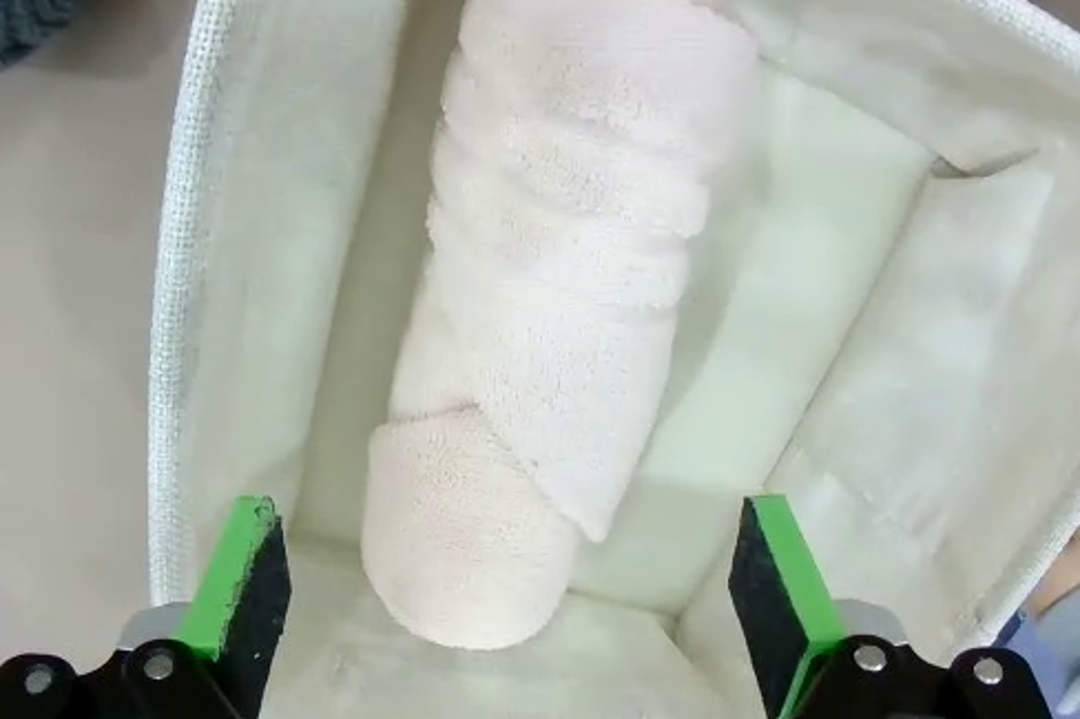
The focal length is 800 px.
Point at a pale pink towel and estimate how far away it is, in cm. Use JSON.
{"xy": [554, 363], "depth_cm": 19.7}
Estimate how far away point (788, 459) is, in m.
0.30
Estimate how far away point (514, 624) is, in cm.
24.6
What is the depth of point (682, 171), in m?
0.17
